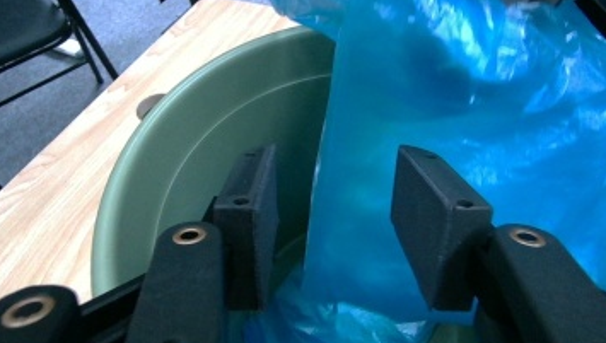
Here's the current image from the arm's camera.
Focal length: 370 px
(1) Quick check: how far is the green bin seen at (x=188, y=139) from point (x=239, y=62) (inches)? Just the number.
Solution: 1.9
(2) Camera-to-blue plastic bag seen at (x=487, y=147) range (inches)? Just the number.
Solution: 5.9
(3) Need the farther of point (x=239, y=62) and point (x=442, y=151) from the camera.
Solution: point (x=239, y=62)
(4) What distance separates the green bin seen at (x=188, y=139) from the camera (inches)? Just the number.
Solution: 7.3
